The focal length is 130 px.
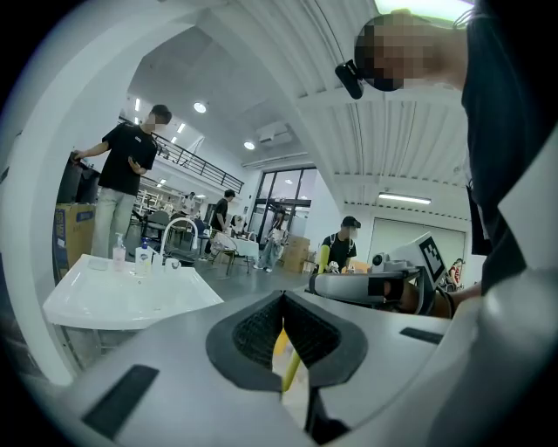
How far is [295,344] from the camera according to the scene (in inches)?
3.18

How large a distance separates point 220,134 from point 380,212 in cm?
740.5

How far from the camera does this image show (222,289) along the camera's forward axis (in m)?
1.615

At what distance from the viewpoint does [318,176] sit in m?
4.958

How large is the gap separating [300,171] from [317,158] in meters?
4.033

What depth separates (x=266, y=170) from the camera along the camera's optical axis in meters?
6.857

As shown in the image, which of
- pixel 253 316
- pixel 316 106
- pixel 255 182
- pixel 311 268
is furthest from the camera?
pixel 255 182

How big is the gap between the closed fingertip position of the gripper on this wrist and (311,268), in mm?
4378

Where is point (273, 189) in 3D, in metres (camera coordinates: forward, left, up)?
(6.523, 0.332, 1.730)

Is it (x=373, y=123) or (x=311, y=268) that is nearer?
(x=373, y=123)

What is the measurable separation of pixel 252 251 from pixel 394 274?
2.519 metres

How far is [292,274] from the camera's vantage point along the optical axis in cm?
344.7

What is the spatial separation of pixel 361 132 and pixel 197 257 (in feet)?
12.057

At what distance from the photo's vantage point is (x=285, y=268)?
3.875m

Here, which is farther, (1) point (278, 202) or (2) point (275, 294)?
(1) point (278, 202)

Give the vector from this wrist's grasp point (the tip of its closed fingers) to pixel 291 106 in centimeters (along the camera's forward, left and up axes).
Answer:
(113.4, -13.0, 144.5)

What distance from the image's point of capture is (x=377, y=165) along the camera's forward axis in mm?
2047

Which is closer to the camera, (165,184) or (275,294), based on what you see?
(275,294)

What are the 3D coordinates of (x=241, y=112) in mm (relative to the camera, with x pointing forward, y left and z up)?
(3921, 1439, 4154)

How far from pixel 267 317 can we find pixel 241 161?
8077mm

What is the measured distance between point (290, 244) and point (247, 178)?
5.166 metres

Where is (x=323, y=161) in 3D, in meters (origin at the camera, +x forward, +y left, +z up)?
(2.183, -0.777, 1.137)

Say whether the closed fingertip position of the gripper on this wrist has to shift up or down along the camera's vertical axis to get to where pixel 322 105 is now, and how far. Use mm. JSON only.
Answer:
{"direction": "up", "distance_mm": 1452}

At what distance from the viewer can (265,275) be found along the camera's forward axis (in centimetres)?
280.0

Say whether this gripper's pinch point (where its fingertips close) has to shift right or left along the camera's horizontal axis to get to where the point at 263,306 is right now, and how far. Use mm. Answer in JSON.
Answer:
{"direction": "left", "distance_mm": 19}

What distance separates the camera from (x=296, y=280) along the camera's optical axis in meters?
2.944

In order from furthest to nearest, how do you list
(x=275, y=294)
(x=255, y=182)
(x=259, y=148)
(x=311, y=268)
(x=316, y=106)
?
(x=255, y=182) → (x=259, y=148) → (x=311, y=268) → (x=316, y=106) → (x=275, y=294)
